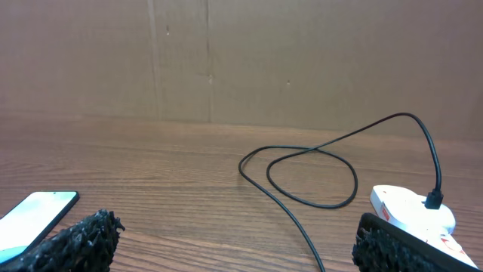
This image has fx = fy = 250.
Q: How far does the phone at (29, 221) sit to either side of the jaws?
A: 284 mm to the left
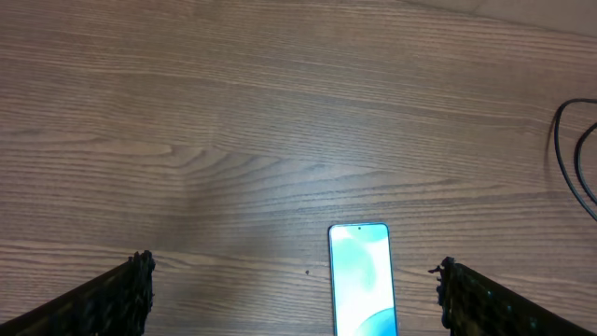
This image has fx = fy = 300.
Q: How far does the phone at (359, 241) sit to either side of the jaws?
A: 74 mm to the right
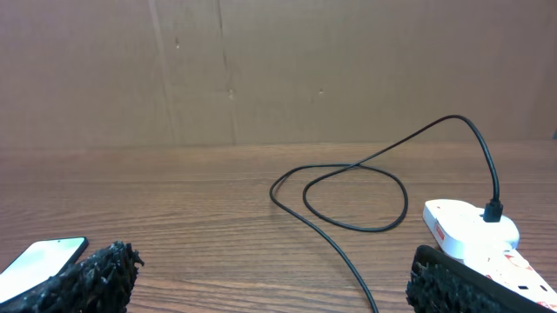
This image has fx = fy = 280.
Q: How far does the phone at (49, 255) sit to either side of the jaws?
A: 288 mm to the left
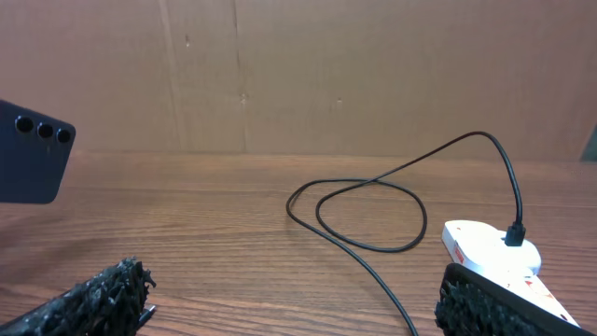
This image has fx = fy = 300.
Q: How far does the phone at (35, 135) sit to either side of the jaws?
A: 211 mm to the left
